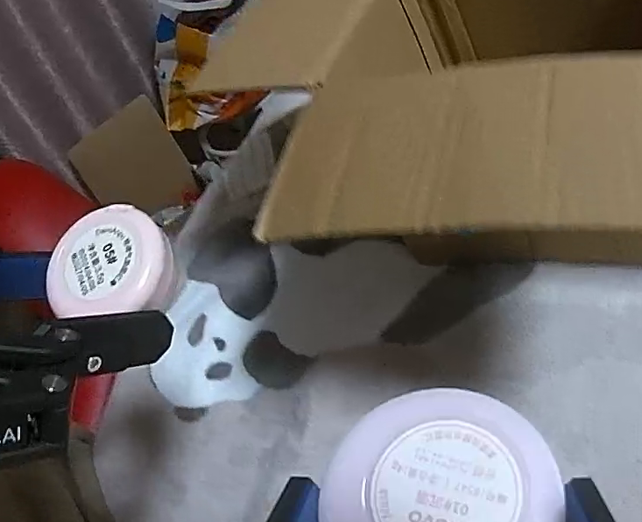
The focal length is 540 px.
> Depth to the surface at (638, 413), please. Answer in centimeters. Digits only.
24
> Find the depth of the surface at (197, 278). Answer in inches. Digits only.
17
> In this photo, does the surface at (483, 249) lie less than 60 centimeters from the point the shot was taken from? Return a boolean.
true
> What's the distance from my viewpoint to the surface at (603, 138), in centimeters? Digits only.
16
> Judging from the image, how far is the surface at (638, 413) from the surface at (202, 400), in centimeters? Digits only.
27
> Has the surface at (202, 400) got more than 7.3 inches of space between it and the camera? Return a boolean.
true
